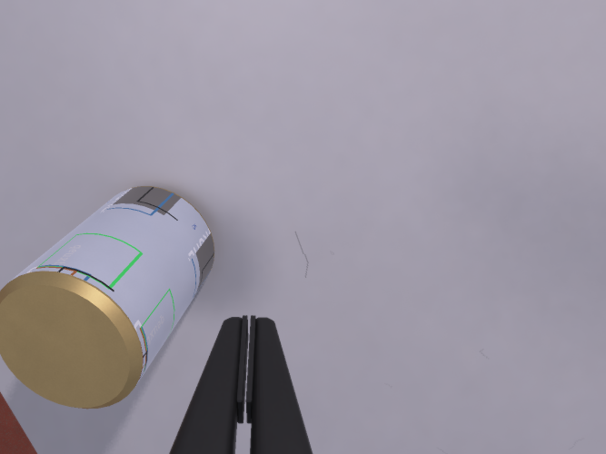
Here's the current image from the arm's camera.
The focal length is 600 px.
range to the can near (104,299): 10.1 inches
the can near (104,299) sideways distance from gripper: Left by 2.7 inches
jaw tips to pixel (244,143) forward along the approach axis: 7.3 inches
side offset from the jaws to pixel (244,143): Left by 0.5 inches
